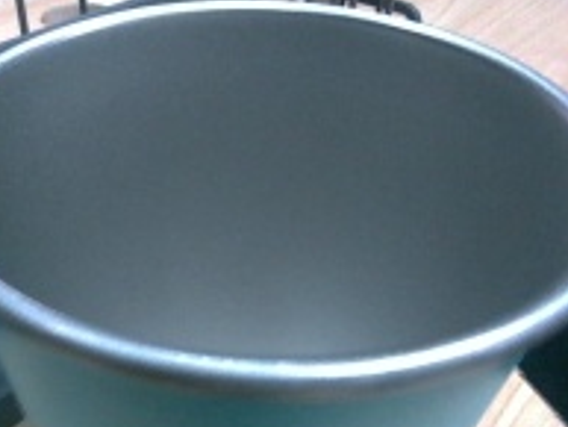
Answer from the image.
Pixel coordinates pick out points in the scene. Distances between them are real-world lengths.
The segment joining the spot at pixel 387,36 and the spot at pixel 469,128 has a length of 1.9 cm.
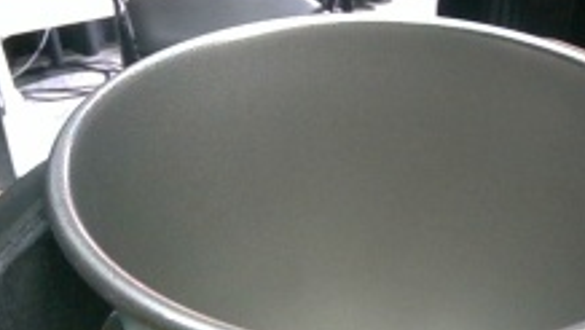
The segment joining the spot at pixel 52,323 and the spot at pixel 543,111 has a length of 7.7 cm.
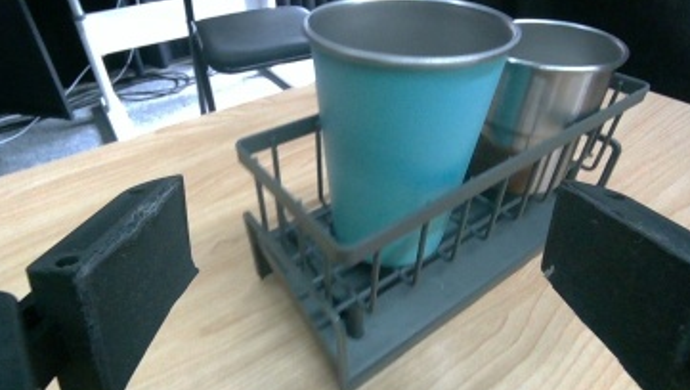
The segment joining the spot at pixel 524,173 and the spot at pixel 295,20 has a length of 111.9 cm.
